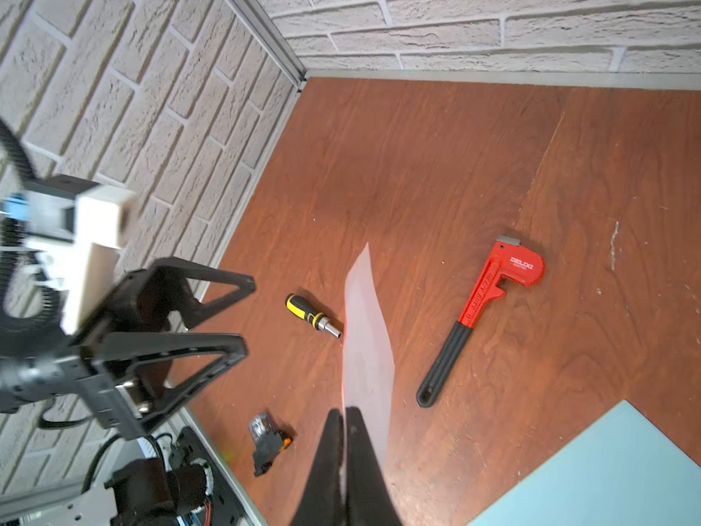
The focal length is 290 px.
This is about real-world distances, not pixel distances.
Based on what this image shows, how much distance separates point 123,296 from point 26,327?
64 millimetres

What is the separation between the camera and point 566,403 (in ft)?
1.042

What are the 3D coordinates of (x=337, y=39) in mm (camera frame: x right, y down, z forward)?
(-27, -418, 579)

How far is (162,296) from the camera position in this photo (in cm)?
25.2

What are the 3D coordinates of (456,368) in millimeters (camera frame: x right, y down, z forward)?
(132, 123, 376)

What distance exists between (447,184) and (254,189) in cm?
48.0

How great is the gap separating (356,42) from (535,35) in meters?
0.310

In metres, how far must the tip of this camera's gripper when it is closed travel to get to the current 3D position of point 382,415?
0.019

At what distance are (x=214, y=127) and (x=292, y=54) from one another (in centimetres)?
25.2

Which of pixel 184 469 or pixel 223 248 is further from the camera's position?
pixel 223 248

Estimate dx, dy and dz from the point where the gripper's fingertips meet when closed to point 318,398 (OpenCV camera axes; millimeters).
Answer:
(-47, 146, 362)

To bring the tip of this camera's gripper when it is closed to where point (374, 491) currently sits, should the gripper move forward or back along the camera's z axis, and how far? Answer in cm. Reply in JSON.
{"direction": "back", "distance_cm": 3.2}

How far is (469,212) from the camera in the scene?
0.418 metres

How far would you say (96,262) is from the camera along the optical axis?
0.186m

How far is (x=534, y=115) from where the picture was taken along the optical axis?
409 mm

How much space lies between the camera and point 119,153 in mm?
516

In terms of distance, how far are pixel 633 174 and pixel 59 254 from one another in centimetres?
53.0

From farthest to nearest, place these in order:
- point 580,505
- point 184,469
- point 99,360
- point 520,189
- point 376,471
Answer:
point 184,469 > point 520,189 > point 580,505 > point 99,360 > point 376,471

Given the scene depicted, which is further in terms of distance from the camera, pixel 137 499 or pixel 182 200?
pixel 182 200

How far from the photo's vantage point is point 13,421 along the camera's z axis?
53.5cm

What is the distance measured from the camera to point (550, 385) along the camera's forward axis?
0.328 metres

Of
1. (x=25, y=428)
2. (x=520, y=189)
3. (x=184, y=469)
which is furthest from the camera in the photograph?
(x=25, y=428)

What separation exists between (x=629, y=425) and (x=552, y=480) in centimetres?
8.8

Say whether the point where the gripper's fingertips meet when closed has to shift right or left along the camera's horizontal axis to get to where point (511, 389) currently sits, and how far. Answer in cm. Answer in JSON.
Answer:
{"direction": "right", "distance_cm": 18.6}

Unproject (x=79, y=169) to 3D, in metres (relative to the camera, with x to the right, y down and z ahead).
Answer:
(-0.455, -0.148, 0.481)

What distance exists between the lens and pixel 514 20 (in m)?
0.393

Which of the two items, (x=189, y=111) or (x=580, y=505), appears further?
(x=189, y=111)
